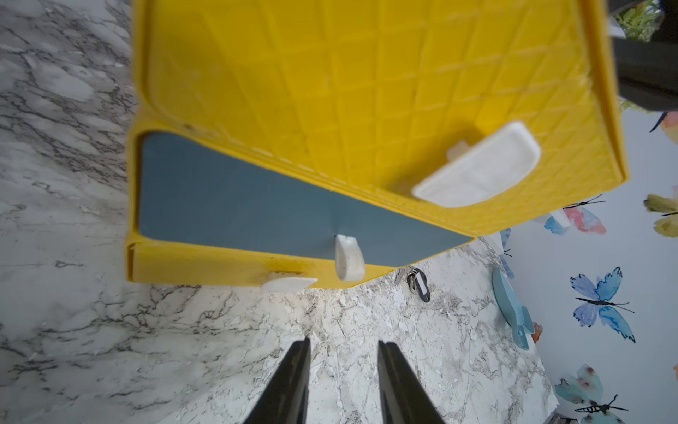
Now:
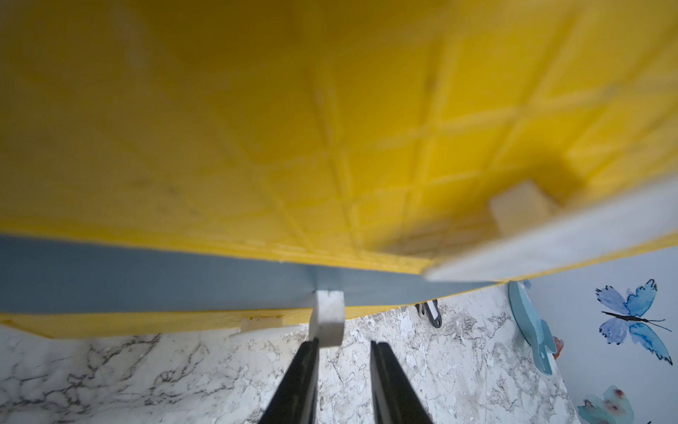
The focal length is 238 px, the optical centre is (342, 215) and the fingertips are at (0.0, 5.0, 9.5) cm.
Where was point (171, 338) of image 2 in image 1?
[210, 287]
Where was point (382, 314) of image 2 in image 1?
[378, 286]
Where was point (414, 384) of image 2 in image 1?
[406, 346]
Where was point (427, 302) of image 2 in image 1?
[417, 278]
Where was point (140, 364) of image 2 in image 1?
[188, 302]
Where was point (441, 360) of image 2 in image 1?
[429, 330]
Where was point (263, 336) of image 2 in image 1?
[282, 289]
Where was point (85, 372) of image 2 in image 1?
[149, 304]
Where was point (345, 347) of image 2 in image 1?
[347, 309]
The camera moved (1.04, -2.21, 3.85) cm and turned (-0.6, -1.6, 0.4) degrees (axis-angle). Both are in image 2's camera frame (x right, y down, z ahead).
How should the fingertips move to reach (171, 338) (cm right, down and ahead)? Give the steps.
Match in image 1: (210, 287)
Lens distortion: small
Corrected for the turn = (210, 287) rotated by (0.6, 1.6, -0.4) degrees = (219, 284)
Disparity in y = 284 − 338 = -54 px
Pixels from centre = 284 − 215 = 69 px
Depth = (focal length × move down − pixels from centre × move ahead) ÷ disparity = (238 × (-2.21) − 69 × 3.85) ÷ (-54) = (-525.98 − 265.65) ÷ (-54) = -791.63 ÷ (-54) = 14.7 cm
Right of the camera ≈ -10.6 cm
Down from the camera ≈ 7.1 cm
From the fingertips = (right, down, depth) − fingertips = (-10.6, 7.1, 14.7) − (0.0, 5.0, 9.5) = (-10.6, 2.1, 5.2) cm
Between the fingers? no
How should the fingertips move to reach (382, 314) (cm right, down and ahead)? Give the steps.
Match in image 1: (378, 286)
Lens distortion: small
Corrected for the turn = (378, 286) rotated by (0.6, 1.6, -0.4) degrees = (385, 283)
Disparity in y = 283 − 314 = -31 px
Pixels from centre = 283 − 215 = 68 px
Depth = (focal length × move down − pixels from centre × move ahead) ÷ disparity = (238 × (-2.21) − 68 × 3.85) ÷ (-31) = (-525.98 − 261.8) ÷ (-31) = -787.78 ÷ (-31) = 25.4 cm
Right of the camera ≈ 4.3 cm
Down from the camera ≈ 9.9 cm
From the fingertips = (right, down, depth) − fingertips = (4.3, 9.9, 25.4) − (0.0, 5.0, 9.5) = (4.3, 4.9, 15.9) cm
Between the fingers? no
